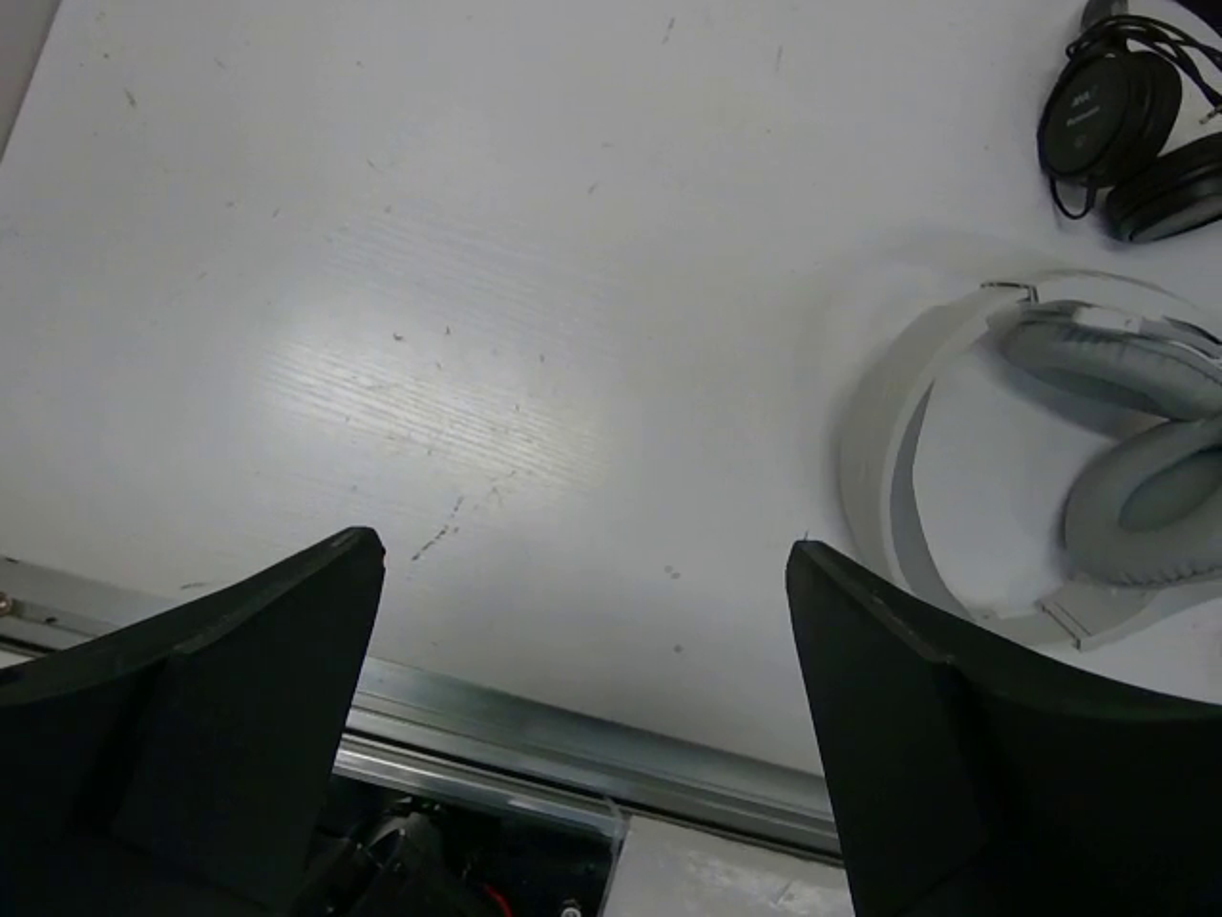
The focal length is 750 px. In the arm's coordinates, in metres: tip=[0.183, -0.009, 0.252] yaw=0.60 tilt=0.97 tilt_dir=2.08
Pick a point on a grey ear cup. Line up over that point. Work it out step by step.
Grey ear cup: pixel (1142, 511)
Where the gripper would land: (539, 533)
Offset right in the image ≈ 0.306 m
Offset up in the image ≈ 0.014 m
Image right, in the arm's axes = (cos(yaw), sin(yaw)) = (cos(0.60), sin(0.60)) = (0.825, 0.565)
Image up, in the arm's axes = (-sin(yaw), cos(yaw)) = (-0.565, 0.825)
Move = offset right × image right + offset up × image up = 0.306 × (0.825, 0.565) + 0.014 × (-0.565, 0.825) = (0.245, 0.184) m
New position = tip + move = (0.183, -0.009) + (0.245, 0.184) = (0.428, 0.175) m
Distance to move = √(0.245² + 0.184²) = 0.306 m
Lined up to begin with (within 0.02 m)? 0.306 ≥ 0.02, so no
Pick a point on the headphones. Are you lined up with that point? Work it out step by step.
Headphones: pixel (1114, 109)
Where the gripper would land: (539, 533)
Offset right in the image ≈ 0.292 m
Offset up in the image ≈ 0.221 m
Image right, in the arm's axes = (cos(yaw), sin(yaw)) = (cos(0.60), sin(0.60)) = (0.825, 0.565)
Image up, in the arm's axes = (-sin(yaw), cos(yaw)) = (-0.565, 0.825)
Move = offset right × image right + offset up × image up = 0.292 × (0.825, 0.565) + 0.221 × (-0.565, 0.825) = (0.116, 0.347) m
New position = tip + move = (0.183, -0.009) + (0.116, 0.347) = (0.299, 0.338) m
Distance to move = √(0.116² + 0.347²) = 0.366 m
Lined up (within 0.02 m)? 0.366 ≥ 0.02, so no
